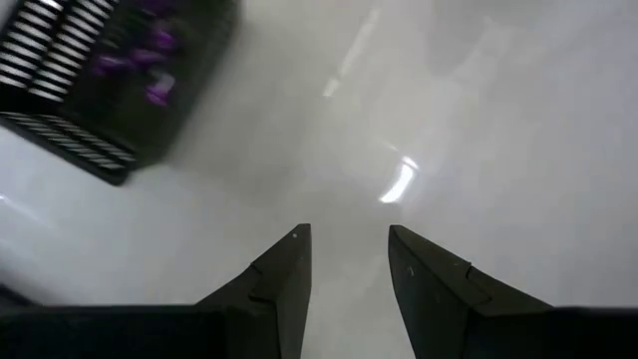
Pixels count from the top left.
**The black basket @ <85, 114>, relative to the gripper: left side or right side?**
left

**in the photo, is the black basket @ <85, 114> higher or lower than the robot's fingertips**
higher

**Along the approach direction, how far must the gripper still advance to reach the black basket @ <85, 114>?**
13.9 centimetres

